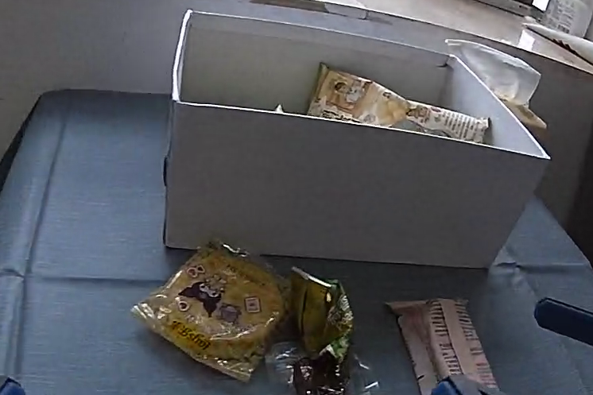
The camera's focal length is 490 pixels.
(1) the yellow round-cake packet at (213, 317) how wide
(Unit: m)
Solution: 0.077 meters
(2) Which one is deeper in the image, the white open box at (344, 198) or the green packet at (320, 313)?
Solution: The white open box
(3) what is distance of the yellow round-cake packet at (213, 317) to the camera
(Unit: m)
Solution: 0.296 meters
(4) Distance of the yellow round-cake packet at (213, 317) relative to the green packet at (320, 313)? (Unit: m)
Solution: 0.065 meters
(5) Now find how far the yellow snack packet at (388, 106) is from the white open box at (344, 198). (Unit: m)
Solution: 0.145 meters
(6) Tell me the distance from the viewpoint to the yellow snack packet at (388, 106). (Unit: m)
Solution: 0.421 meters
